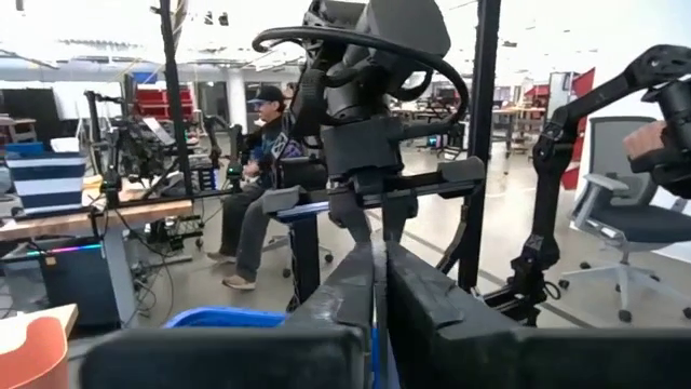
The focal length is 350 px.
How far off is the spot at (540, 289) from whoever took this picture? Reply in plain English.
From where the picture was taken, the spot at (540, 289) is about 85.8 centimetres away.

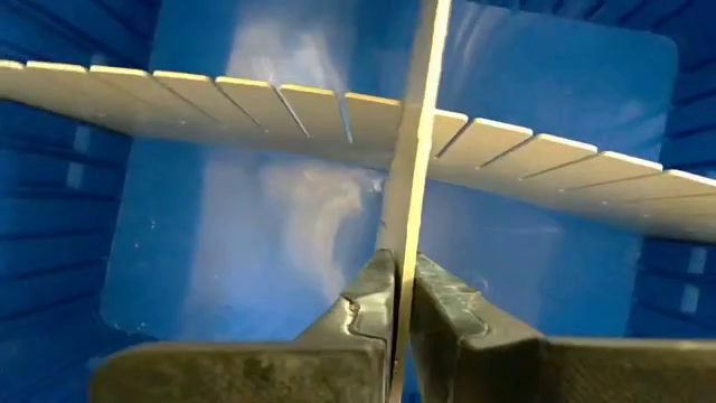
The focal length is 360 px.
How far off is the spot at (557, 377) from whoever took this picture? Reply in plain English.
From where the picture was taken, the spot at (557, 377) is about 3.5 centimetres away.

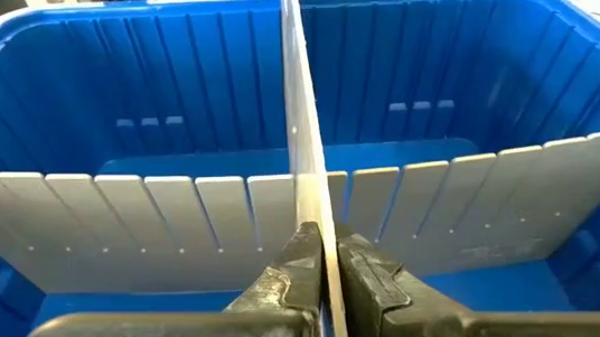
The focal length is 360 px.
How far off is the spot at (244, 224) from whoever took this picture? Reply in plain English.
From where the picture was taken, the spot at (244, 224) is about 19.4 centimetres away.

